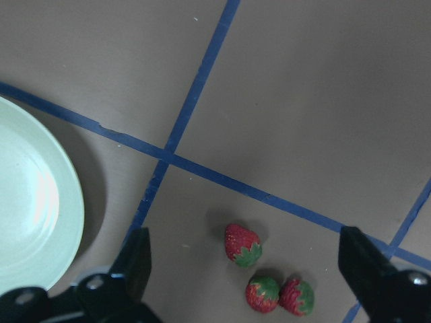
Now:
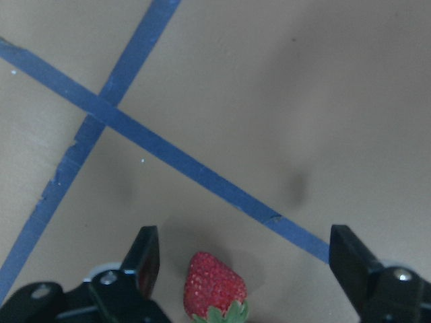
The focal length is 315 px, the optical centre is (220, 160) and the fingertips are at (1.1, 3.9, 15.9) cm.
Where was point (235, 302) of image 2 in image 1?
[254, 243]
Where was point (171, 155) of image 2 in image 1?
[205, 172]
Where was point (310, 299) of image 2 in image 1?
[297, 242]
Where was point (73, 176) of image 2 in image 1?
[154, 195]
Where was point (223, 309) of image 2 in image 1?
[248, 247]
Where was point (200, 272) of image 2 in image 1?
[232, 233]
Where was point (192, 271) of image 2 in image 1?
[227, 233]
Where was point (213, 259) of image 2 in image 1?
[237, 226]
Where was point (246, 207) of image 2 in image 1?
[250, 193]
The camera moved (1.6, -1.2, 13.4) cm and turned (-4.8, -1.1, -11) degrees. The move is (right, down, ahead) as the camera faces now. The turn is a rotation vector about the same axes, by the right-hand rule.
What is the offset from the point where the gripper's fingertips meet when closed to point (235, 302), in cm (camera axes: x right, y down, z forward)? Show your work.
In image 1: (254, 243)
Lens distortion: small
Without the rotation = (254, 243) rotated by (4.8, 1.1, 11) degrees = (246, 221)
Shift in y = 221 - 302 = -81 px
Pixels from centre = 221 - 160 = 61 px
Depth = (focal length * move down - pixels from centre * move ahead) / shift = (315 * (-1.2) - 61 * 13.4) / (-81) = (-378 - 817.4) / (-81) = -1195.4 / (-81) = 14.8 cm
Right of the camera = (x - centre x) * depth / focal length = (235 - 220) * 14.8 / 315 = 0.7 cm
Down from the camera = (y - centre y) * depth / focal length = (302 - 160) * 14.8 / 315 = 6.7 cm
From the fingertips = (right, down, depth) - fingertips = (0.7, 6.7, 14.8) - (1.1, 3.9, 15.9) = (-0.4, 2.8, -1.1) cm
Between the fingers? no
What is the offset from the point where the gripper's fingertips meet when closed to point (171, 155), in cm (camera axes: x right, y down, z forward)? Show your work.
In image 1: (205, 172)
Lens distortion: small
Without the rotation = (205, 172) rotated by (4.8, 1.1, 11) degrees = (212, 143)
Shift in x = 212 - 171 = 41 px
Pixels from centre = 212 - 220 = -8 px
Depth = (focal length * move right - pixels from centre * move ahead) / shift = (315 * 1.6 - (-8) * 13.4) / 41 = (504 - (-107.2)) / 41 = 611.2 / 41 = 14.9 cm
Right of the camera = (x - centre x) * depth / focal length = (171 - 220) * 14.9 / 315 = -2.3 cm
Down from the camera = (y - centre y) * depth / focal length = (155 - 160) * 14.9 / 315 = -0.2 cm
From the fingertips = (right, down, depth) - fingertips = (-2.3, -0.2, 14.9) - (1.1, 3.9, 15.9) = (-3.4, -4.1, -1.0) cm
Between the fingers? no
